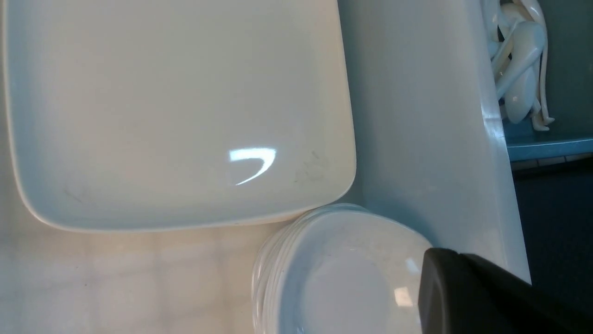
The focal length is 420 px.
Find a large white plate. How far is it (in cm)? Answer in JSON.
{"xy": [178, 100], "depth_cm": 31.4}
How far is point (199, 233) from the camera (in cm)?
33.6
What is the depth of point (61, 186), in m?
0.271
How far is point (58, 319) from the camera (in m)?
0.296
